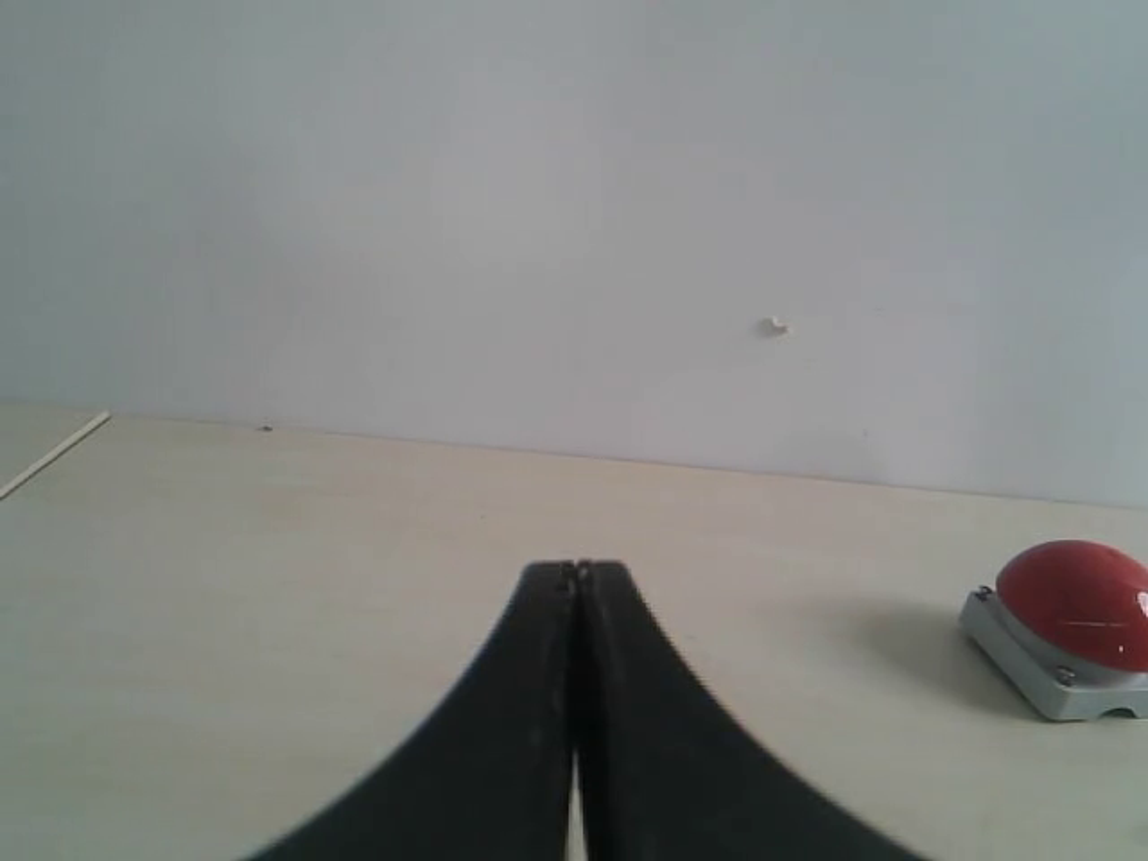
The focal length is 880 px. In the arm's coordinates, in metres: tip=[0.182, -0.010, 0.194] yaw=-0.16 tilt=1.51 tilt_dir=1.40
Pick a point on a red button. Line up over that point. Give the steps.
Red button: at (1078, 592)
Spot straight below the gripper: below the image
Gap right in the image ≈ 0.279 m
Gap up in the image ≈ 0.284 m
Image right, in the arm's axes = (cos(yaw), sin(yaw)) = (cos(-0.16), sin(-0.16)) = (0.987, -0.159)
Image up, in the arm's axes = (-sin(yaw), cos(yaw)) = (0.159, 0.987)
Move = gap right × image right + gap up × image up = 0.279 × (0.987, -0.159) + 0.284 × (0.159, 0.987) = (0.321, 0.236) m
New position = tip + move = (0.182, -0.010) + (0.321, 0.236) = (0.503, 0.226) m
Distance to move = √(0.321² + 0.236²) = 0.398 m
Lined up already (within 0.02 m)? 0.398 ≥ 0.02, so no
